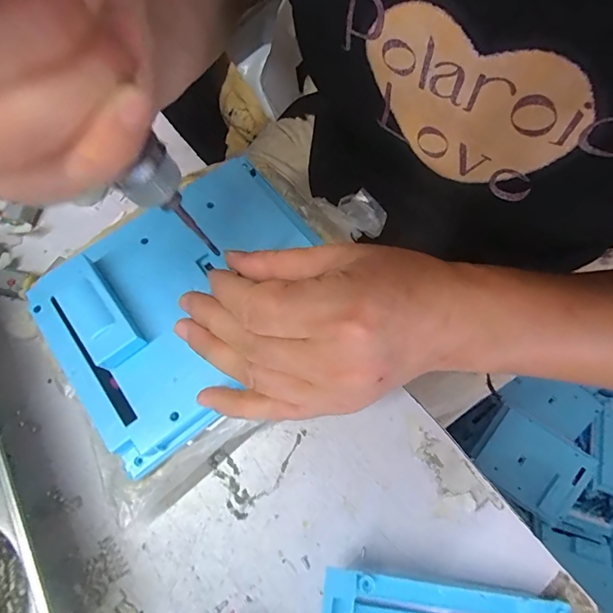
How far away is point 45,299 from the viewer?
0.238 m

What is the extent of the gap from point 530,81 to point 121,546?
313 mm

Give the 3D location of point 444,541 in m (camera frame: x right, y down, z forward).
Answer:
(0.079, 0.135, 0.253)

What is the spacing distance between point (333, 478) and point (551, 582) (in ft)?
0.433

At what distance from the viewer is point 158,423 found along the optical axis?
0.715ft

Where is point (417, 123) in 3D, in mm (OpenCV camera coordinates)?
(59, -97, 219)

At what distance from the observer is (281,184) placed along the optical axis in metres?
0.288

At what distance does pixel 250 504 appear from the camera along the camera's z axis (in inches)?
10.21

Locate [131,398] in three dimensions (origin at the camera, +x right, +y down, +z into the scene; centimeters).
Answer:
(-9.1, 4.7, 22.2)

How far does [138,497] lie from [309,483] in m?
0.097

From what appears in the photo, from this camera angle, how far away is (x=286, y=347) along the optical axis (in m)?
0.177

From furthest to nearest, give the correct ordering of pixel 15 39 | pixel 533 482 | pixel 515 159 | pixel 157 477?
1. pixel 533 482
2. pixel 157 477
3. pixel 515 159
4. pixel 15 39

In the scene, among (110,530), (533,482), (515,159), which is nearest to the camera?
(515,159)

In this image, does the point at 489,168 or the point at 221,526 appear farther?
the point at 221,526

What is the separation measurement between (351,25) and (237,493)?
0.261 meters

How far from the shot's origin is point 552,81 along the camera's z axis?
16.1 centimetres

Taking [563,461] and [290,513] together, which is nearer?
[290,513]

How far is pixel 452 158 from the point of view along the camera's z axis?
22.1 cm

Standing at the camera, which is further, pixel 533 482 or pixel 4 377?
pixel 533 482

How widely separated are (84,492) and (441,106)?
0.294 metres

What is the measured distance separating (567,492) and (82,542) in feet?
2.347

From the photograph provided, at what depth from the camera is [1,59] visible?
0.090 m

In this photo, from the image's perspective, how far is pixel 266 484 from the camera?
26.3cm
